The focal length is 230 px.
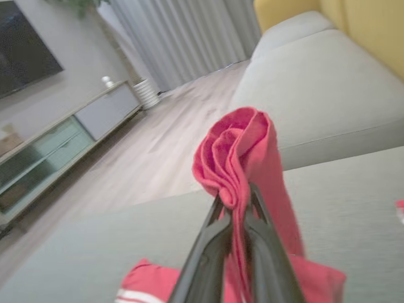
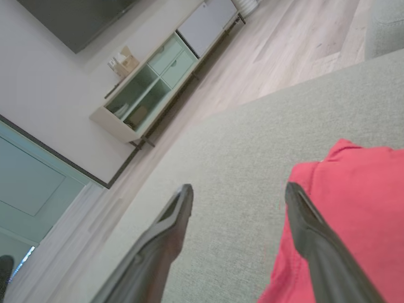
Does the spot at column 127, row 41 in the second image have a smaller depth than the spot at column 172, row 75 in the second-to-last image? yes
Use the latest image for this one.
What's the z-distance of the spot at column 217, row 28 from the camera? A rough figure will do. around 8 feet
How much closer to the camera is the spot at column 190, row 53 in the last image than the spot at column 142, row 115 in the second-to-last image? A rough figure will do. 3 feet
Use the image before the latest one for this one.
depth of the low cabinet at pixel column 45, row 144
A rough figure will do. around 7 feet
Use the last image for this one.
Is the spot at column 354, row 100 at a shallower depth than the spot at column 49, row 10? yes
